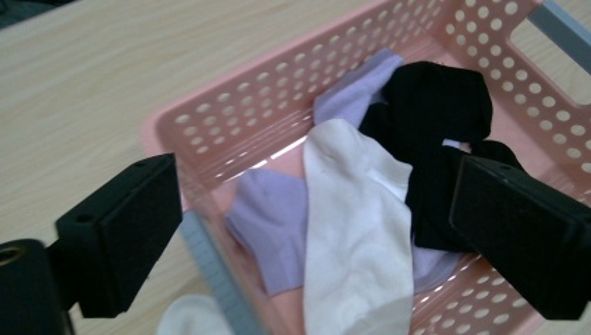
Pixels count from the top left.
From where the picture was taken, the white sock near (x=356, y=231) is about 22.7 centimeters away.
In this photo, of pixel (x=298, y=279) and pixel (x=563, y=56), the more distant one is pixel (x=563, y=56).
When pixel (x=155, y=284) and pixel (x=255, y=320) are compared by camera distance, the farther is pixel (x=155, y=284).
